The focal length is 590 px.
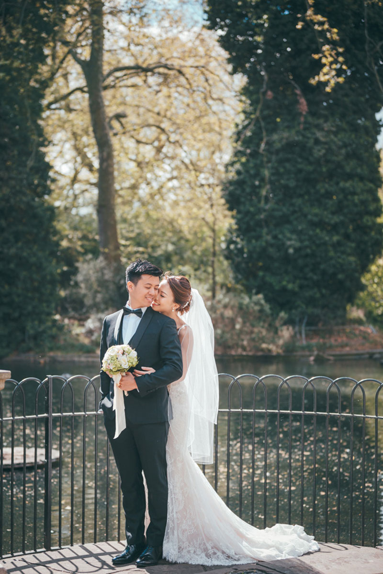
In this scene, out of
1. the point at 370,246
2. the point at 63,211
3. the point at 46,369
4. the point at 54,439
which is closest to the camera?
the point at 54,439

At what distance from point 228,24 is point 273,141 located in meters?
4.00

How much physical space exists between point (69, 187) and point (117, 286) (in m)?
7.11

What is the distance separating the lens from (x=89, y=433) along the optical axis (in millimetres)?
11242

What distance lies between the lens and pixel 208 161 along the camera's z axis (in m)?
22.9

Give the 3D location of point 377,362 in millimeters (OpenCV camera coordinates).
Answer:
(5699, 2325, 18156)

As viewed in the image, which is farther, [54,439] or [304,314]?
[304,314]

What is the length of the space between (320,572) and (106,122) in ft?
60.5

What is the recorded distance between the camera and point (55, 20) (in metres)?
16.8

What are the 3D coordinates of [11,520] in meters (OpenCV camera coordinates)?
(-1.36, 1.76, 4.47)

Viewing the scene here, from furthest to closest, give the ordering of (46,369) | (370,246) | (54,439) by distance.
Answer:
(370,246)
(46,369)
(54,439)

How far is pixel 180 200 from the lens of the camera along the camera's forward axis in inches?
971

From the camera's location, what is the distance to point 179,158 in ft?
74.7

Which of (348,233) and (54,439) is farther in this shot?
(348,233)

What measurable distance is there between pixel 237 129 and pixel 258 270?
4.93 m

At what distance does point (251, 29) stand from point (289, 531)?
17.6 m

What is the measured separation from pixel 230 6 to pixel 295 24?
2.12 m

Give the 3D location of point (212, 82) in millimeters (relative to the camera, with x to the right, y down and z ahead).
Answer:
(730, -7161, 20781)

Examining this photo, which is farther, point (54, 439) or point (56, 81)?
point (56, 81)

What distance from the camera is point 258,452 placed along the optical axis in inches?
385

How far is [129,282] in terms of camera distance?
4012mm

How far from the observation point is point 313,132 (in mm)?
19531

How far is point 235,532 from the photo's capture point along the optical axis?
4.23 metres
